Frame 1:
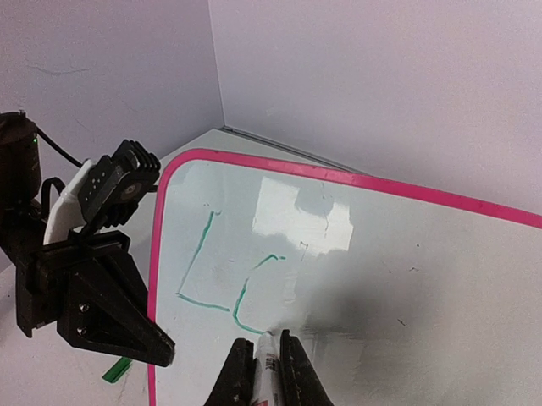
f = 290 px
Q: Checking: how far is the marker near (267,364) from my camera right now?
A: 7.3 centimetres
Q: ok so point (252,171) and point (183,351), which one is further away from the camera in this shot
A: point (183,351)
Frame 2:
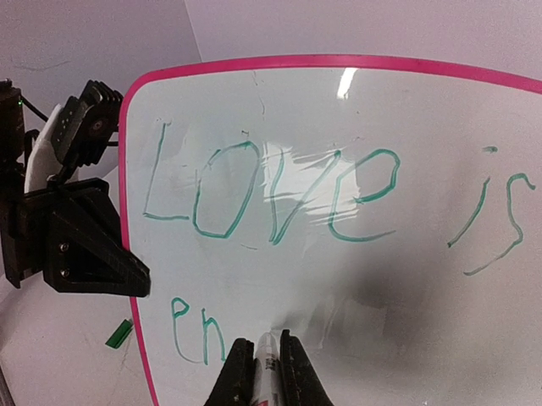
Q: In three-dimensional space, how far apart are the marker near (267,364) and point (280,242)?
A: 6.0 centimetres
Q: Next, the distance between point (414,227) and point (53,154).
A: 21.4 centimetres
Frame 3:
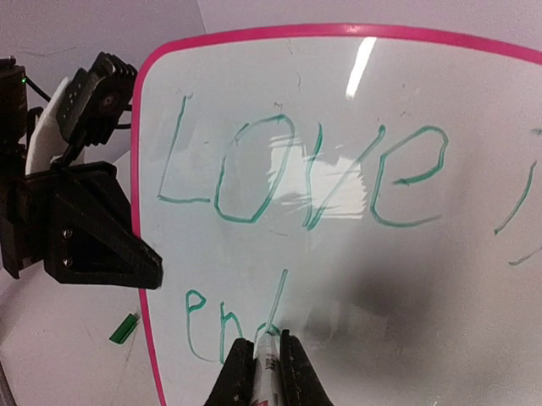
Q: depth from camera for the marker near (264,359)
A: 8.0 centimetres
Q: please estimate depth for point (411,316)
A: 10.5 centimetres
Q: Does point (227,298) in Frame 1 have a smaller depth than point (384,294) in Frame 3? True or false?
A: false
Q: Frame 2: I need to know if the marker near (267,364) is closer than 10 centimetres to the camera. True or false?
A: true
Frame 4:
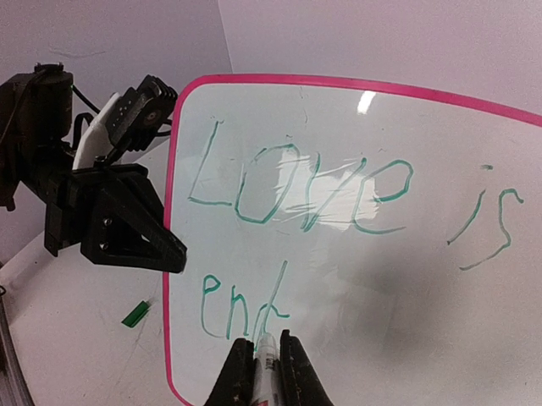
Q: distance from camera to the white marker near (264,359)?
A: 7.9 centimetres
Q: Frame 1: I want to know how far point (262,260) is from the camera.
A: 13.4 centimetres
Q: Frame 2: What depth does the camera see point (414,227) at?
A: 10.6 centimetres
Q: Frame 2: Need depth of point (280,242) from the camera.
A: 12.9 centimetres
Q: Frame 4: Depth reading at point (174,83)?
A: 63.6 centimetres
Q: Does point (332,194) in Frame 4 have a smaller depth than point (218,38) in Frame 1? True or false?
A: true
